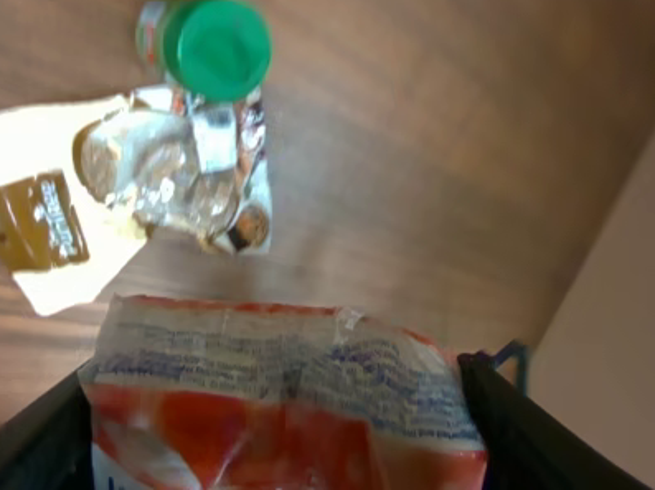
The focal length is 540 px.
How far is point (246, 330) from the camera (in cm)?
8.3
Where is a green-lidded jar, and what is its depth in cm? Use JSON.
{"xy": [203, 35], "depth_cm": 32.2}
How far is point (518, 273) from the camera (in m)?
0.804
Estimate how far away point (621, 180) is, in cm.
88.4
